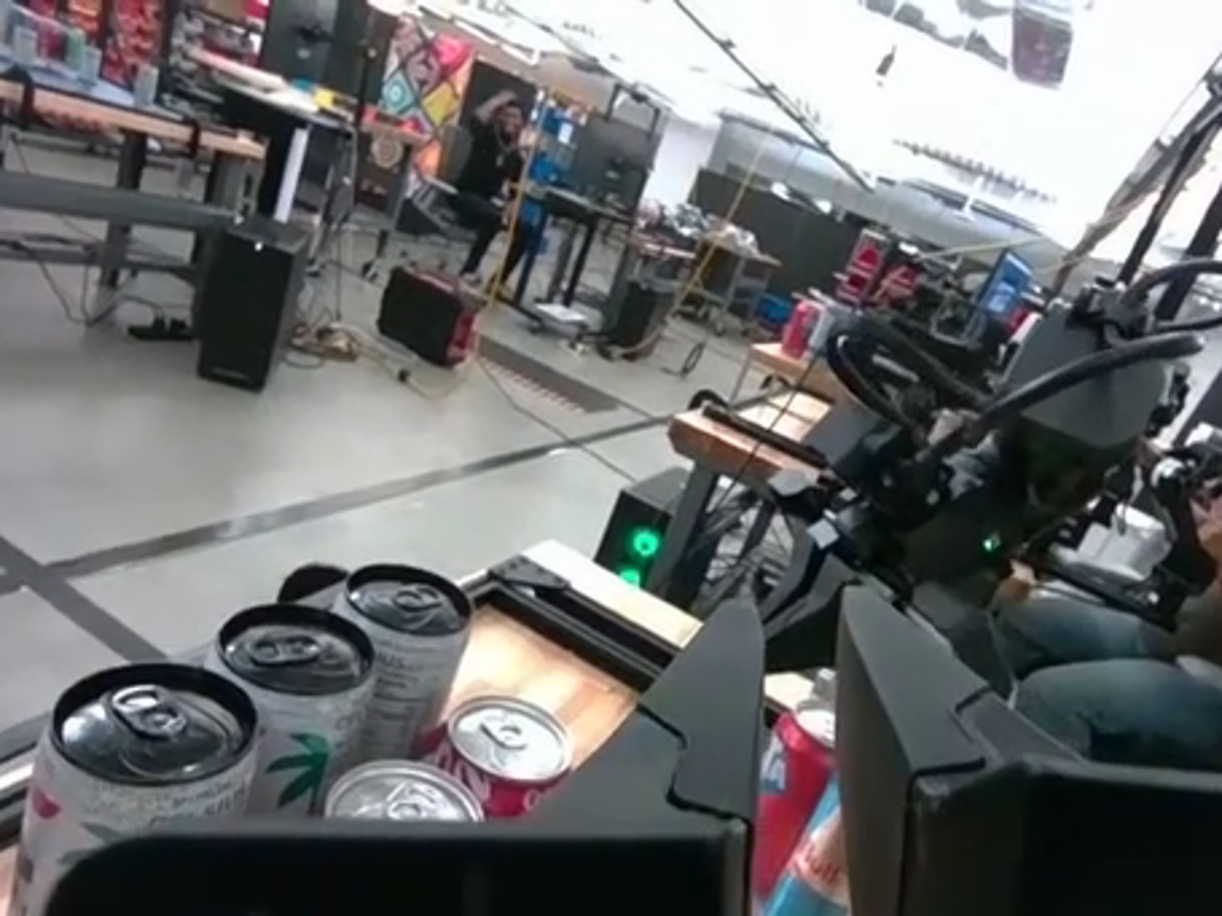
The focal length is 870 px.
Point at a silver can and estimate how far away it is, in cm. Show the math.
Location: (412, 608)
Endpoints: (394, 564), (428, 732)
Span in pixels = sqrt((428 - 394)^2 + (732 - 564)^2) = 171 px
True span: about 7.4 cm
Distance from the camera = focal length * true span / span in pixels = 870 * 7.4 / 171 = 37.6 cm
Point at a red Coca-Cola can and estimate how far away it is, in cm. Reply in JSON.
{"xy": [500, 748], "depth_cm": 35.3}
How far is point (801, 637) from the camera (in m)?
0.42
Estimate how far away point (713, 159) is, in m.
5.17
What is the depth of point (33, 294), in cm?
355.5
